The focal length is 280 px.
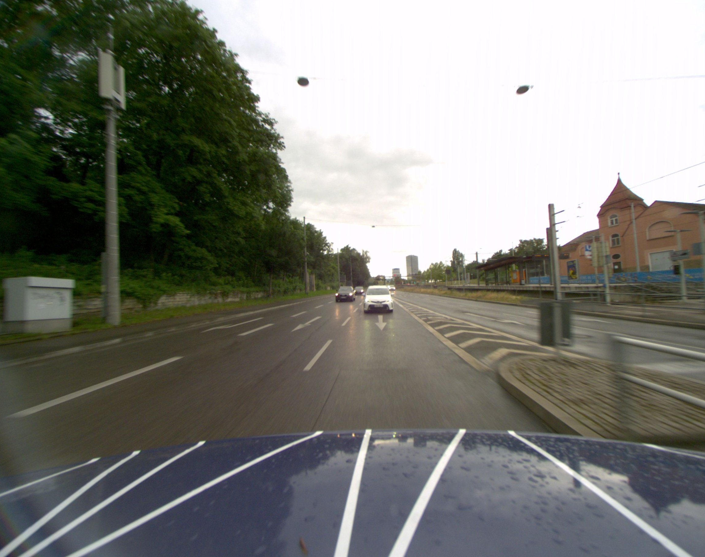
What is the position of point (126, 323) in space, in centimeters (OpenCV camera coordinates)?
(-983, 199, 1275)

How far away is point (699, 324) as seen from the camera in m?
8.59

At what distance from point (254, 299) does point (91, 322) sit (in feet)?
52.3

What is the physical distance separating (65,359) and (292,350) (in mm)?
5660

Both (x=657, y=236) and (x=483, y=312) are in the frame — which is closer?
(x=483, y=312)

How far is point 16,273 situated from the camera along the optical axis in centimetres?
1260

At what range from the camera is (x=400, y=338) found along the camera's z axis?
8.66 m

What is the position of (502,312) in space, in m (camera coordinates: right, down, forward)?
(8.20, 1.87, 14.61)

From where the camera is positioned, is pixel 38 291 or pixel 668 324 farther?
pixel 38 291

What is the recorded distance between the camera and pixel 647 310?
1183 cm

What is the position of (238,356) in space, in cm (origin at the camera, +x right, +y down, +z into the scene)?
(-290, 201, 728)

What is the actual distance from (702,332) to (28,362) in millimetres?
18630

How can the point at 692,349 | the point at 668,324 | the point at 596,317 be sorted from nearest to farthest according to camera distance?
the point at 692,349 < the point at 668,324 < the point at 596,317

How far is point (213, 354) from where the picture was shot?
24.8ft

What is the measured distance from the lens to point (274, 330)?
11.3 metres

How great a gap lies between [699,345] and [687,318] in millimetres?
4623

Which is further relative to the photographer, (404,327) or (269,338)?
(404,327)

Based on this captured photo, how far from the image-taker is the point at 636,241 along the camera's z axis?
36726 millimetres

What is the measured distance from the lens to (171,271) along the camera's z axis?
1961 centimetres

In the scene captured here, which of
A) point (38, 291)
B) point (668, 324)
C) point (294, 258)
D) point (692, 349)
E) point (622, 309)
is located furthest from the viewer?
point (294, 258)

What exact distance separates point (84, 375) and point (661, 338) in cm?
1459

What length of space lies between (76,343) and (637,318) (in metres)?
19.9

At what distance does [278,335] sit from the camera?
10.1 metres
